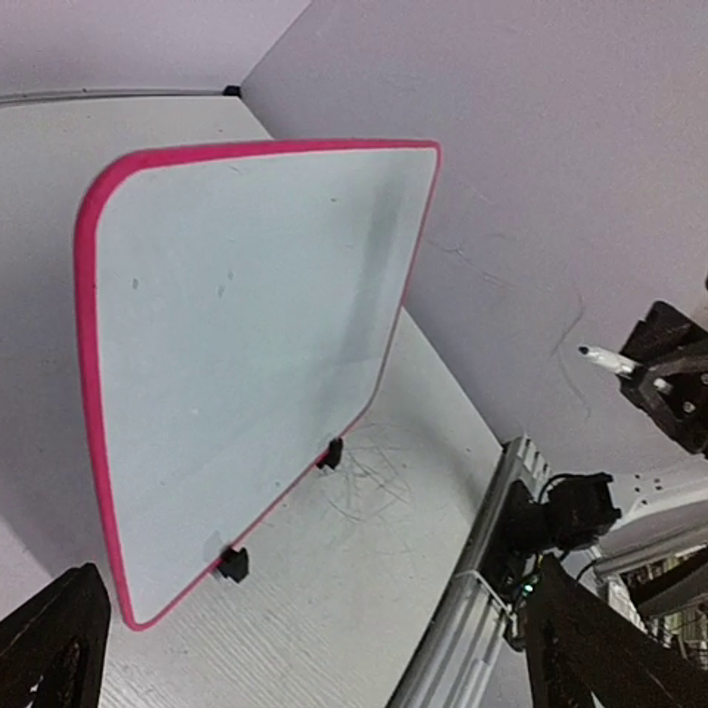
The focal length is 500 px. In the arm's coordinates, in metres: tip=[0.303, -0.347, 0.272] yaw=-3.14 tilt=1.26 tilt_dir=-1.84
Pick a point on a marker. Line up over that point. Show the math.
Marker: pixel (605, 359)
Where the gripper would land: (51, 641)
Offset right in the picture ≈ 0.151 m
Offset up in the picture ≈ 0.120 m
Picture right, in the arm's axes = (cos(yaw), sin(yaw)) = (cos(-3.14), sin(-3.14)) = (-1.000, -0.002)
Picture up, in the arm's axes = (-sin(yaw), cos(yaw)) = (0.002, -1.000)
Move = offset right × picture right + offset up × picture up = 0.151 × (-1.000, -0.002) + 0.120 × (0.002, -1.000) = (-0.151, -0.120) m
Goal = tip + move = (0.303, -0.347) + (-0.151, -0.120) = (0.152, -0.467) m
Distance to move = √((-0.151)² + (-0.120)²) = 0.193 m
Lined up already (within 0.02 m)? 0.193 ≥ 0.02, so no
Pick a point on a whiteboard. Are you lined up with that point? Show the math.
Whiteboard: pixel (260, 339)
Where the gripper would land: (51, 641)
Offset right in the picture ≈ 0.032 m
Offset up in the picture ≈ 0.152 m
Picture right, in the arm's axes = (cos(yaw), sin(yaw)) = (cos(-3.14), sin(-3.14)) = (-1.000, -0.002)
Picture up, in the arm's axes = (-sin(yaw), cos(yaw)) = (0.002, -1.000)
Move = offset right × picture right + offset up × picture up = 0.032 × (-1.000, -0.002) + 0.152 × (0.002, -1.000) = (-0.032, -0.152) m
Goal = tip + move = (0.303, -0.347) + (-0.032, -0.152) = (0.271, -0.499) m
Distance to move = √((-0.032)² + (-0.152)²) = 0.155 m
Lined up (within 0.02 m)? 0.155 ≥ 0.02, so no
